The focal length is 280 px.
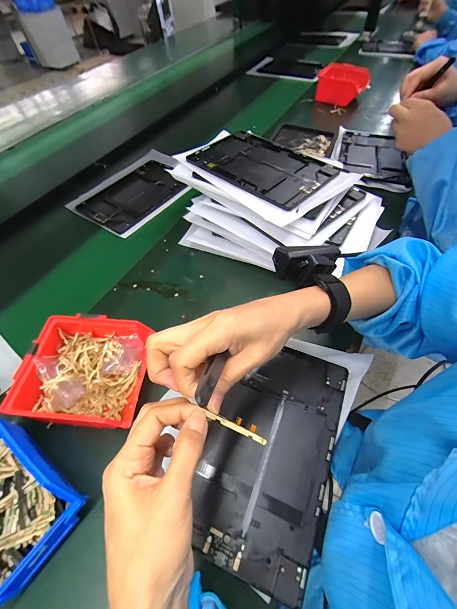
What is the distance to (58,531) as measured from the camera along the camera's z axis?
25.9 centimetres

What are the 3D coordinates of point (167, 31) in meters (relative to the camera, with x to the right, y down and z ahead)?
(-0.347, -1.553, 1.568)

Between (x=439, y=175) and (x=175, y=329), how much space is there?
0.524 m

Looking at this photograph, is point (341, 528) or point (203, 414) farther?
point (341, 528)

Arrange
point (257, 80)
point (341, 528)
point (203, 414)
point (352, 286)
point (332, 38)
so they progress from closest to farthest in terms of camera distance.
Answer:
1. point (203, 414)
2. point (341, 528)
3. point (352, 286)
4. point (257, 80)
5. point (332, 38)

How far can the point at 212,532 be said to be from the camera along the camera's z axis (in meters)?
0.275

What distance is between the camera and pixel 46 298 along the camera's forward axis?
47.7cm

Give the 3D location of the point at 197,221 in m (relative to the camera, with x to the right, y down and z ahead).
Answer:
(-0.054, -0.148, 0.492)

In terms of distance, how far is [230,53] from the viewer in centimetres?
153.9

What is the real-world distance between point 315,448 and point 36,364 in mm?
333

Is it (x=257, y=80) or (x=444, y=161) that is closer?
(x=444, y=161)

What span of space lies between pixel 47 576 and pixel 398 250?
47.6 cm

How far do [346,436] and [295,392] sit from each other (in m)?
0.157

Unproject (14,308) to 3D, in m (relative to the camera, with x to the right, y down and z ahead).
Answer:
(-0.357, 0.006, 0.462)

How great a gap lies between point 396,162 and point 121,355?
70.6cm

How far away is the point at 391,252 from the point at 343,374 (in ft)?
0.517

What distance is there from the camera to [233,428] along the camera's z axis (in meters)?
0.207

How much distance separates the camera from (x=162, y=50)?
1.738m

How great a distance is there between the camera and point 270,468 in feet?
0.990

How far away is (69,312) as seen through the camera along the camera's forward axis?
1.513 feet

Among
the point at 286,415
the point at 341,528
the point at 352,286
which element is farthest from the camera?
the point at 286,415

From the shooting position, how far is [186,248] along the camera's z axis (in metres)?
0.504

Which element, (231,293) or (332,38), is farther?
(332,38)
